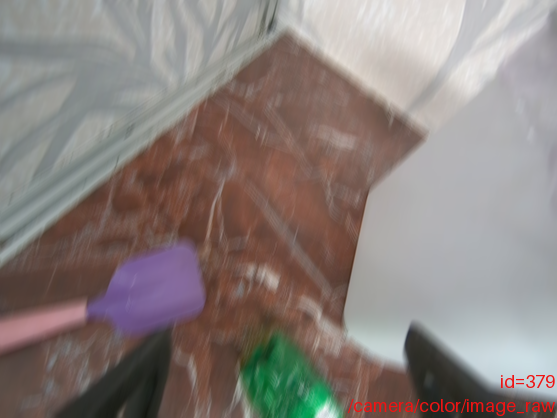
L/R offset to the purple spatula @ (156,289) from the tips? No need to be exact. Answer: 13 centimeters left.
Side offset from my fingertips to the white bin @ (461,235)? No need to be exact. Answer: 14 centimeters right.
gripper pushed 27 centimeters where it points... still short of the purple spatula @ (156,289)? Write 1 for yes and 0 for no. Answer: 0
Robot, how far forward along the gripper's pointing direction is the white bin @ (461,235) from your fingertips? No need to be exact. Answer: 9 centimeters.
